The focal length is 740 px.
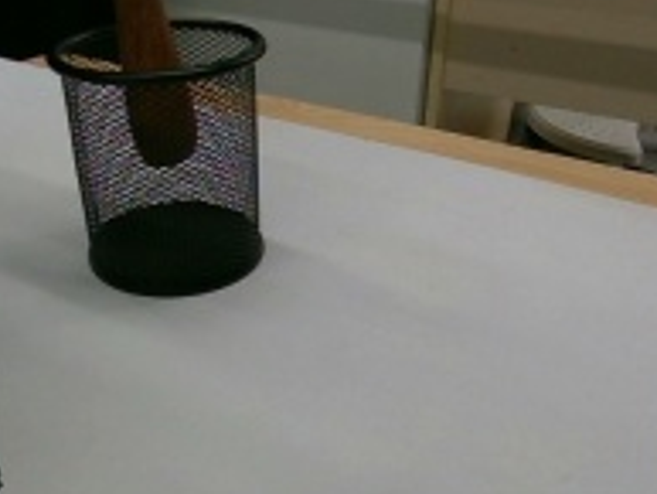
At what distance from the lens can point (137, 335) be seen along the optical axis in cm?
29.2

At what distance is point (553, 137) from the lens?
2.010m

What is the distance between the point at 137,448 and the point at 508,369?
0.140 metres

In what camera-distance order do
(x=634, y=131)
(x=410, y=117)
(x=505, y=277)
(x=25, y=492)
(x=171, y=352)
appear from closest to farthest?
1. (x=25, y=492)
2. (x=171, y=352)
3. (x=505, y=277)
4. (x=410, y=117)
5. (x=634, y=131)

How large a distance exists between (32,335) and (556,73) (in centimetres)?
135.2

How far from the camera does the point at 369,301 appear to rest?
320 mm

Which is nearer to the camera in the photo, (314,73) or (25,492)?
(25,492)

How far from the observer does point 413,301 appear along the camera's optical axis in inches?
12.66

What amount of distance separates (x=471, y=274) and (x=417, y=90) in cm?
128.9

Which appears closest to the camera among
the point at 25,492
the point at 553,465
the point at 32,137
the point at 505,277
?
the point at 25,492

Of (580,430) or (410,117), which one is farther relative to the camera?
(410,117)

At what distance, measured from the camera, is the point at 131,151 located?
289 mm

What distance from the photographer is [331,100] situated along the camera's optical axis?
168.6 centimetres

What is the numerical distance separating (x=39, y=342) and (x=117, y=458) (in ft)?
0.252

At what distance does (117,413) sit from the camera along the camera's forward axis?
0.251 m

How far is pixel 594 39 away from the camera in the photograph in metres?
1.406

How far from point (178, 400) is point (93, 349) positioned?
4.7 cm

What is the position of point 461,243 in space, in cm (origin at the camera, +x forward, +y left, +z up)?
(36.8, -6.4, 0.1)

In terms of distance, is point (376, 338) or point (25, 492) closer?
point (25, 492)

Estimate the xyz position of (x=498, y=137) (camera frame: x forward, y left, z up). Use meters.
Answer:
(2.067, -0.454, 0.291)

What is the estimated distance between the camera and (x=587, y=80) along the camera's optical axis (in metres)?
1.446

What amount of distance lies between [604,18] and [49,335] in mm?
1320

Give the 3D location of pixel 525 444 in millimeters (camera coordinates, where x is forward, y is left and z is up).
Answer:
(248, -65, -66)
